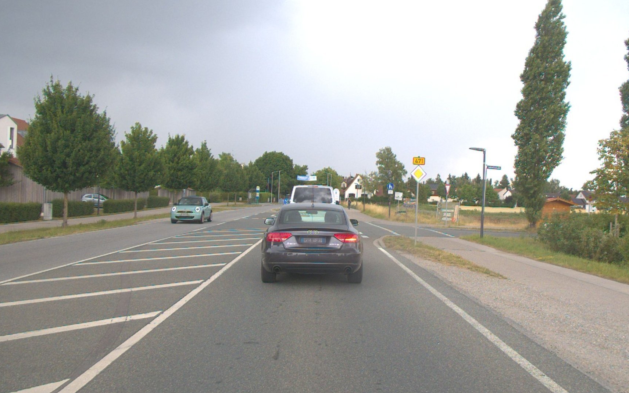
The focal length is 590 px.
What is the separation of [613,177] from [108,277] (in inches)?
820

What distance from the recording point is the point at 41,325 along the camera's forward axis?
277 inches

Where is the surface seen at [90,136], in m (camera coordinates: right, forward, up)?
(-12.10, 32.46, 3.08)

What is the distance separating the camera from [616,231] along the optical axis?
24594 millimetres

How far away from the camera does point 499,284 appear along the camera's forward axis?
11.7 m

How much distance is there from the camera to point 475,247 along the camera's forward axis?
22.6 meters

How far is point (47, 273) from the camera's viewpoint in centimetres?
1181

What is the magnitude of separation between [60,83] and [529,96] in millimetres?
28930

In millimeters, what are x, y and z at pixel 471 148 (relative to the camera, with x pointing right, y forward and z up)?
(7095, 26719, 2089)

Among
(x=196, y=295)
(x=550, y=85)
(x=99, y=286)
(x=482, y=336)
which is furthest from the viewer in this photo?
(x=550, y=85)

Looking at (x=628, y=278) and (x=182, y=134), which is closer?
(x=628, y=278)

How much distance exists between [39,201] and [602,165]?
38414mm

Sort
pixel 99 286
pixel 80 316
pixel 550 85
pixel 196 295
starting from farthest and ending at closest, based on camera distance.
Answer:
pixel 550 85
pixel 99 286
pixel 196 295
pixel 80 316

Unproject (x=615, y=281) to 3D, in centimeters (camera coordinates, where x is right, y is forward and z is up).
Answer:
(701, 1364, -190)

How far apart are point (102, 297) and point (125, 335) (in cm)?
273

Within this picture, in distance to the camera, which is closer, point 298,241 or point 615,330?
point 615,330

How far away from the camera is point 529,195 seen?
39.6m

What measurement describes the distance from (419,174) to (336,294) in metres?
11.5

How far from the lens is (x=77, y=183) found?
32.1 metres

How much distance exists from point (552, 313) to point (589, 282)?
5.47 meters

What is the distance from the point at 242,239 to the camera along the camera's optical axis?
2141cm

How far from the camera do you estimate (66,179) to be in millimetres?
31596

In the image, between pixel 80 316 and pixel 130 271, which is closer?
pixel 80 316
